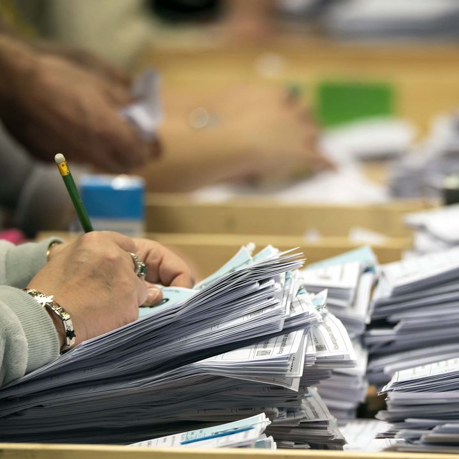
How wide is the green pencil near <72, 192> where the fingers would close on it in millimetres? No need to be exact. 7
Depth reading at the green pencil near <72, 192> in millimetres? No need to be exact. 1179
